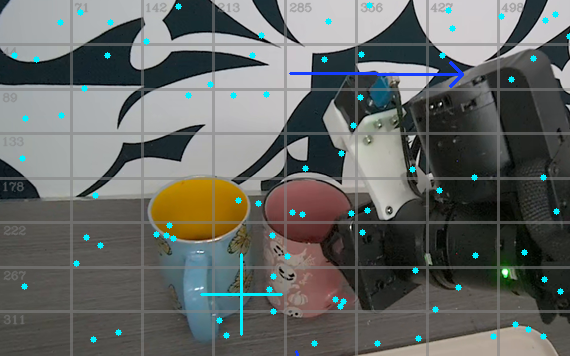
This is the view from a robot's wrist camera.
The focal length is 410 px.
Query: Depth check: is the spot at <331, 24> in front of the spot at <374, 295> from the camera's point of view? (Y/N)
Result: N
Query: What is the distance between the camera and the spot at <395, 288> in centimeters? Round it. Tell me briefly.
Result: About 27 centimetres from the camera.
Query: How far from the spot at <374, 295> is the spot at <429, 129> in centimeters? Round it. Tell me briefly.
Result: About 12 centimetres.
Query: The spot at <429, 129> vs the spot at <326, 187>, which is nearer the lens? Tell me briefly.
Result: Closer: the spot at <429, 129>
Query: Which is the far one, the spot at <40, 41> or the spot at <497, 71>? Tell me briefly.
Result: Probably the spot at <40, 41>.
